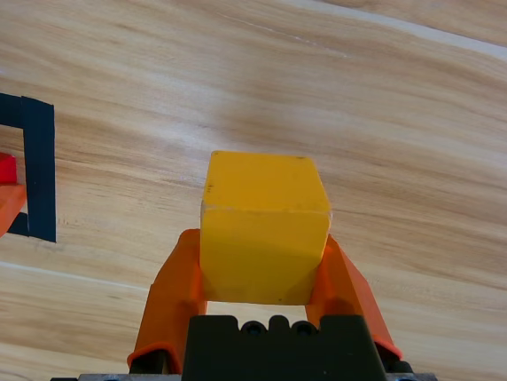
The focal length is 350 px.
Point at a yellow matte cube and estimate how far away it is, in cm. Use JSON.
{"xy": [266, 206], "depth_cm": 11.0}
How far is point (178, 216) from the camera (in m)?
0.248
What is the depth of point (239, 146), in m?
0.225
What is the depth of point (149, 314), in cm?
9.9
